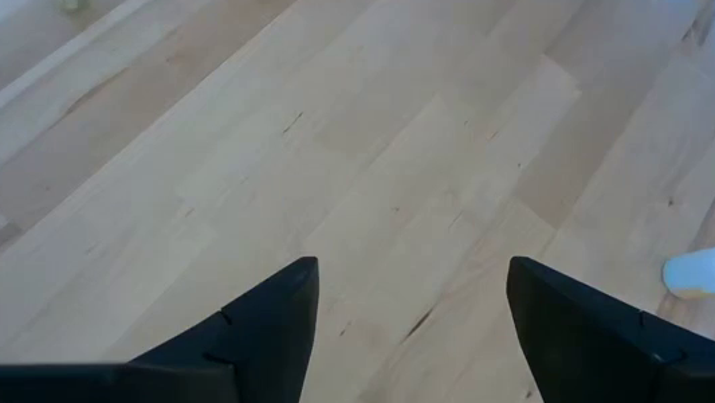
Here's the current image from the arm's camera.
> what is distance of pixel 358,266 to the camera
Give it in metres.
0.304 metres
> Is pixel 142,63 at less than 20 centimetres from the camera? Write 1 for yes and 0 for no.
0
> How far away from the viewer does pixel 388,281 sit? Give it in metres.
0.303 metres
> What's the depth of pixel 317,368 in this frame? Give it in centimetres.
28.2 centimetres
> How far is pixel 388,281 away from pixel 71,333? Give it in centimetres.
20.4 centimetres
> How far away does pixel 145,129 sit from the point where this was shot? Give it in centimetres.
31.9 centimetres
